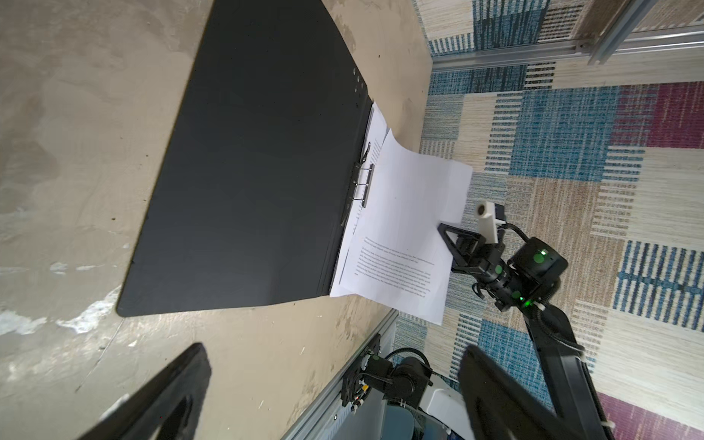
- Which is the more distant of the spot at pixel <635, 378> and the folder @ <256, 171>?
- The spot at pixel <635, 378>.
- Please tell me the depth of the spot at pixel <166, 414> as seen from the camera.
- 7.3 cm.
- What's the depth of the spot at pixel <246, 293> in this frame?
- 24.5 cm.
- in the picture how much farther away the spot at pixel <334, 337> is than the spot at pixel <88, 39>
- 33.0 cm.
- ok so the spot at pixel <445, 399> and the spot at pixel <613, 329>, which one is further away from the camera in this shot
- The spot at pixel <613, 329>.
